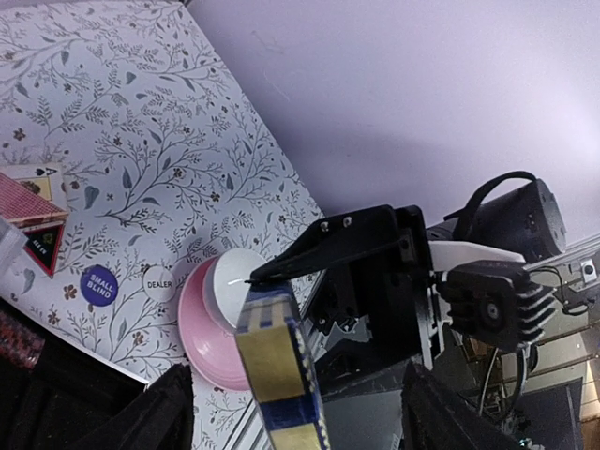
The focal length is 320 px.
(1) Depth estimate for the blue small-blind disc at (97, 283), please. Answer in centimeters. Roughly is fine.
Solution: About 31 cm
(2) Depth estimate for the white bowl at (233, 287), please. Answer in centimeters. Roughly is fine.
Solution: About 38 cm
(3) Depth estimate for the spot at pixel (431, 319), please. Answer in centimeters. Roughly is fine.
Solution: About 17 cm
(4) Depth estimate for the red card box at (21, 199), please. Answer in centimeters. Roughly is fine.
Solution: About 25 cm
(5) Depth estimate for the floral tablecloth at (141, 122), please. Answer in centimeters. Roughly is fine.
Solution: About 43 cm
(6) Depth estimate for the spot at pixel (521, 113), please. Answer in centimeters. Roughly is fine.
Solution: About 53 cm
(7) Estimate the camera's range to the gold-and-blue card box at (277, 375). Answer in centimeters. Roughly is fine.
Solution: About 9 cm
